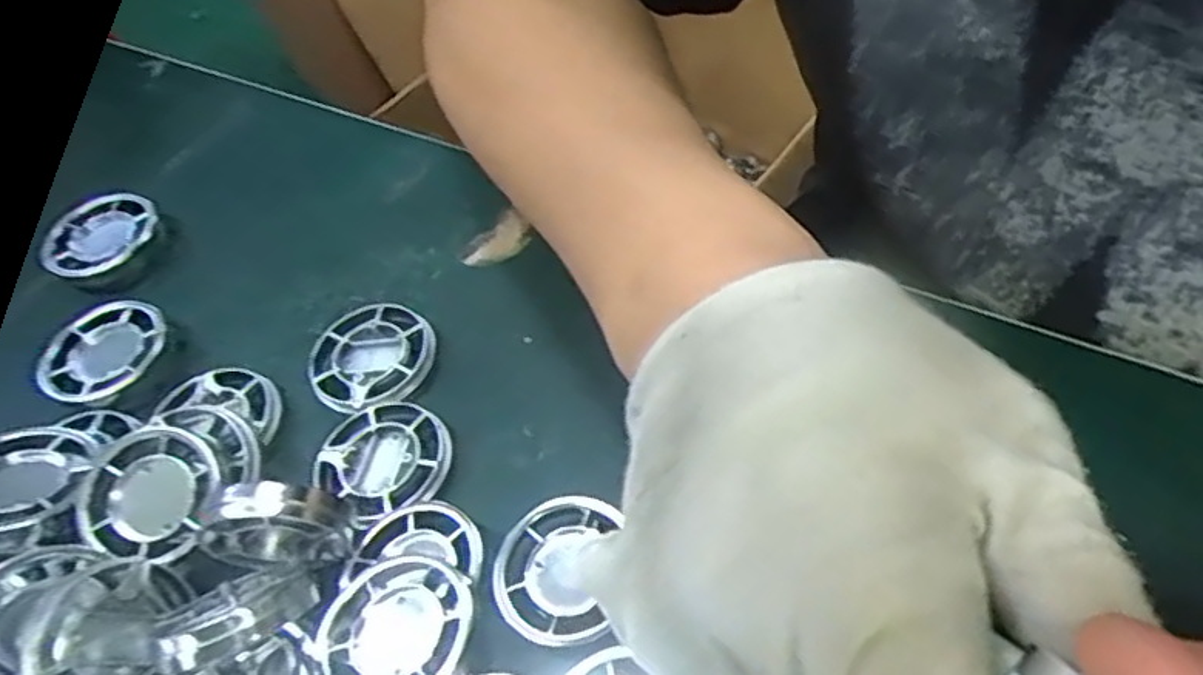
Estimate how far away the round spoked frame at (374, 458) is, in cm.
26.3
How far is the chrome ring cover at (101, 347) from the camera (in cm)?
29.3
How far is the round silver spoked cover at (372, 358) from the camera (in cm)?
29.0
